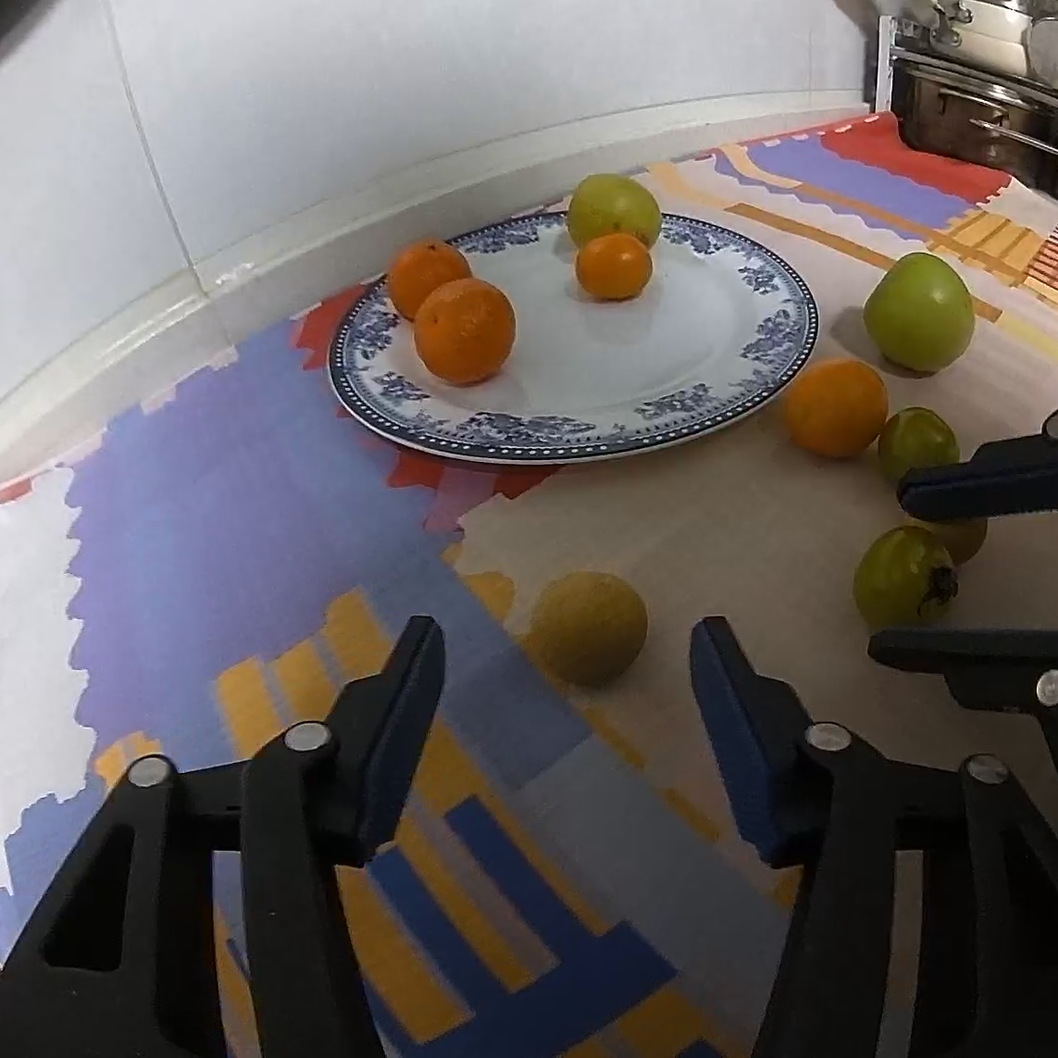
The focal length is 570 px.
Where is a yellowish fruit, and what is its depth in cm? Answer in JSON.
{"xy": [590, 628], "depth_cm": 12.5}
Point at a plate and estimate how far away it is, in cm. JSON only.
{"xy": [722, 402], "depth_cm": 18.4}
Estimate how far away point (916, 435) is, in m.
0.150
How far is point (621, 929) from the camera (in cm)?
9.3
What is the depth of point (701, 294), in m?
0.254
